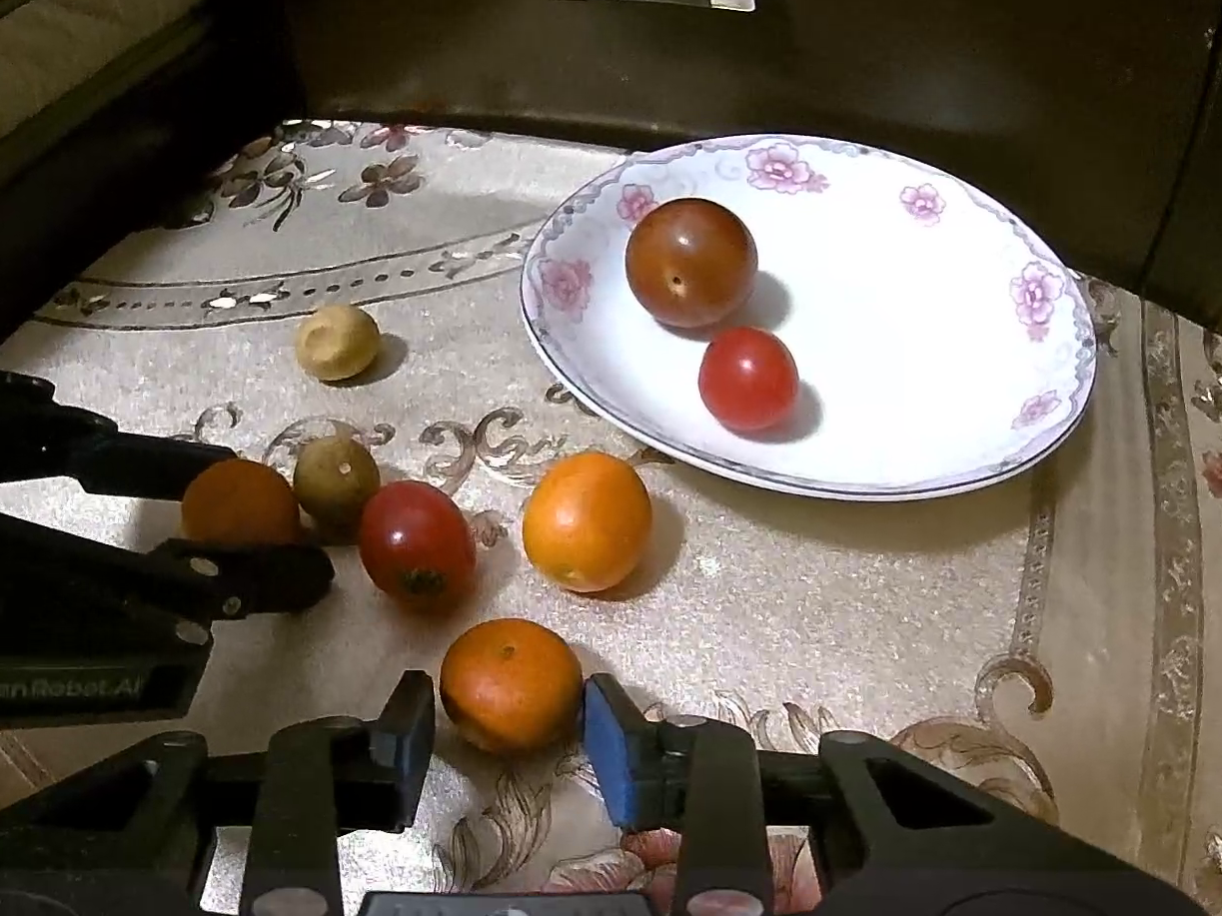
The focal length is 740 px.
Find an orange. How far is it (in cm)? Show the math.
Location: (589, 512)
Edge pixels: (557, 584), (619, 459)
Span in pixels = √((619 - 557)² + (584 - 459)²) = 140 px
Actual span ≈ 3.3 cm
Distance from the camera = focal length · actual span / span in pixels = 740 · 3.3 / 140 = 17.4 cm
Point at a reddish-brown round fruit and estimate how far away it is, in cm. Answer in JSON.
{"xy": [688, 256], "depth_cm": 20.4}
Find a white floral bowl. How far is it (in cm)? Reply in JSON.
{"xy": [933, 328], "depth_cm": 21.2}
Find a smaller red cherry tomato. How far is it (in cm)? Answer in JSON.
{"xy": [749, 373], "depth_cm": 18.3}
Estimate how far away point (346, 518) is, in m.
0.197
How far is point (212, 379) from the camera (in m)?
0.260
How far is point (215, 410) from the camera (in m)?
0.248
